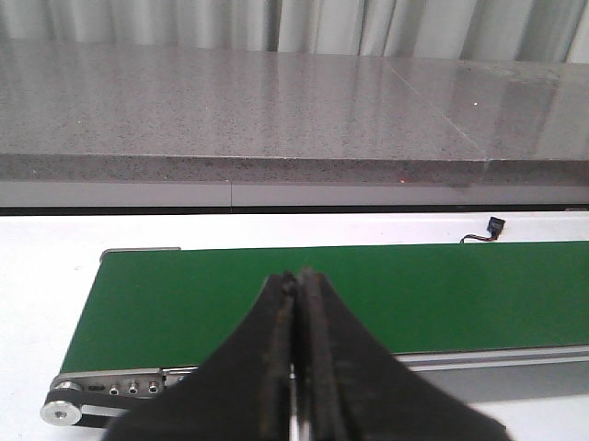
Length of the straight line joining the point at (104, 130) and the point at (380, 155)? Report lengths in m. 0.404
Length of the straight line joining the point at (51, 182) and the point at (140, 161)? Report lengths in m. 0.125
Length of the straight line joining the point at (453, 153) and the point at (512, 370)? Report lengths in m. 0.331
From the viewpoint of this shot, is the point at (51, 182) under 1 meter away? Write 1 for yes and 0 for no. 1
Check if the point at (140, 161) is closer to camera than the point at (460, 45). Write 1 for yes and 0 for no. 1
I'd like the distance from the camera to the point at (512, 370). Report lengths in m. 0.454
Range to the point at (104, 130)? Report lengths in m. 0.663
